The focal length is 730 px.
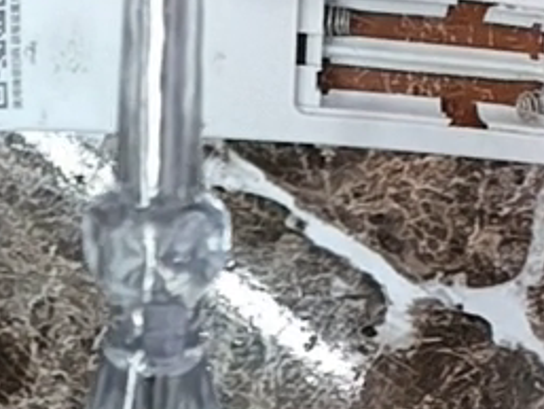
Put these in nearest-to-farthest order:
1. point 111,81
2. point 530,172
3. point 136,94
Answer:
point 136,94, point 111,81, point 530,172

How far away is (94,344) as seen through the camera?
171mm

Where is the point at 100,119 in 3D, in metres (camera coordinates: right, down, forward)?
(-0.032, -0.016, 0.135)

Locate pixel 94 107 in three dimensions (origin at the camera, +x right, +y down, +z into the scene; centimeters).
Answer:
(-3.3, -1.9, 13.4)

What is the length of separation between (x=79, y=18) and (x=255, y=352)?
0.09 metres

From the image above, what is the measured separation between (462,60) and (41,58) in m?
0.08

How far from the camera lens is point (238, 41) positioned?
0.13 meters

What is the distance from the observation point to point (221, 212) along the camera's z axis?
2.50 inches

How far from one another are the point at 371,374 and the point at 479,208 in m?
0.05

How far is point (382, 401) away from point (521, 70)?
0.09 m

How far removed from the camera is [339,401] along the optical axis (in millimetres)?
174

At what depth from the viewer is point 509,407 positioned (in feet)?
0.57

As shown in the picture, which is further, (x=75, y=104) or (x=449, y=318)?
(x=449, y=318)

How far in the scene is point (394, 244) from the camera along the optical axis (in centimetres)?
16.3

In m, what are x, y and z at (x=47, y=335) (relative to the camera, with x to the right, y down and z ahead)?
(-0.055, 0.032, 0.171)

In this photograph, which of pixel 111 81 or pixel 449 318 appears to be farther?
pixel 449 318

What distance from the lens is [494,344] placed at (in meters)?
0.17

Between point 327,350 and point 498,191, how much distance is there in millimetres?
55

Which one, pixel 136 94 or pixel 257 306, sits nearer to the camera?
pixel 136 94

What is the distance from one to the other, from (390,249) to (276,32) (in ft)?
0.19

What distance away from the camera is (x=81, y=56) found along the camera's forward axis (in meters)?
0.13

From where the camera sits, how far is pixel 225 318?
169 mm

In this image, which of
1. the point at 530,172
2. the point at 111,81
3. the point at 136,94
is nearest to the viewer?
the point at 136,94
